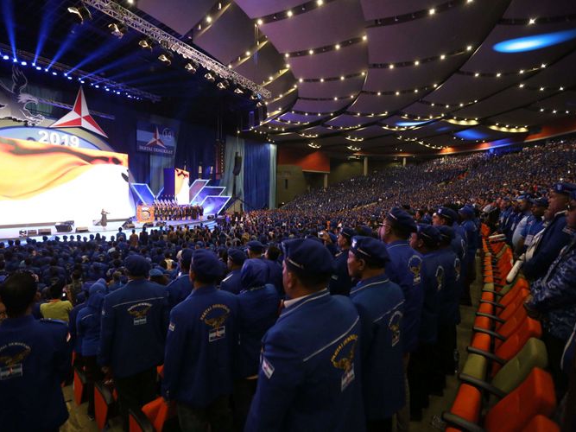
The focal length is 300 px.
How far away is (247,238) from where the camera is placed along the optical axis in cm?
856

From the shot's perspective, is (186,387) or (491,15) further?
(491,15)

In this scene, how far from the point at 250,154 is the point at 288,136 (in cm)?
416

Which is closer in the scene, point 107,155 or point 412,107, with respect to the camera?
point 107,155

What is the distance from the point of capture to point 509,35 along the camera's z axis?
11475 mm

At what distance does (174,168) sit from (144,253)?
16796mm

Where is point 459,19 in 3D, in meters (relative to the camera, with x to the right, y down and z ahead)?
(5.76, -6.60, 10.32)

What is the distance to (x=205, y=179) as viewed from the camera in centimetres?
2473

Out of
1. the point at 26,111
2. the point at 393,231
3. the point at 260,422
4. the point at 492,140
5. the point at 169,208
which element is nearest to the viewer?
the point at 260,422

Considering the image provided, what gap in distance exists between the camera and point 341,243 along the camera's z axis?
374 centimetres

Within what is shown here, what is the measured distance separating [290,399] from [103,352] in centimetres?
208

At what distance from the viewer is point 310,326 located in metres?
1.18

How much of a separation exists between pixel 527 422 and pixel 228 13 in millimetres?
12712

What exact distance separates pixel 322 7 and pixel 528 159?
72.7 feet

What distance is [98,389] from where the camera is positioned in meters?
2.78

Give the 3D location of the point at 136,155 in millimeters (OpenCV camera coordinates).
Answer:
(-9828, -3901, 19414)

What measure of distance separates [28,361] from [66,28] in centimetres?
1377

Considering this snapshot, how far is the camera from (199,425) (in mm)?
2085

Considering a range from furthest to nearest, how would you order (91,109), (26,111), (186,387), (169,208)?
(169,208), (91,109), (26,111), (186,387)

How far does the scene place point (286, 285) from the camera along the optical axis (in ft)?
4.53

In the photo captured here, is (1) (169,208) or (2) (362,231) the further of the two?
(1) (169,208)

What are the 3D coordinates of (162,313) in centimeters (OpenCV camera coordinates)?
(-116, 90, 278)

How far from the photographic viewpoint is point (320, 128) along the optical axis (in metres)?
26.8
